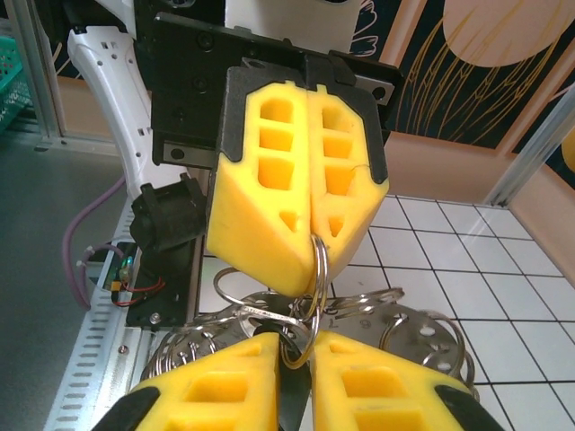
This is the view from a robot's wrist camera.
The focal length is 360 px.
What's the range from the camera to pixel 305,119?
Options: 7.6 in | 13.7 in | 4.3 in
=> 4.3 in
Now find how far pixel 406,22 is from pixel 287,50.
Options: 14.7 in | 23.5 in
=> 23.5 in
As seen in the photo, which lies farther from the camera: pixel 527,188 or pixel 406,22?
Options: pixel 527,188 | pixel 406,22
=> pixel 527,188
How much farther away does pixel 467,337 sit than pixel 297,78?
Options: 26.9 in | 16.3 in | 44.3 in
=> 16.3 in
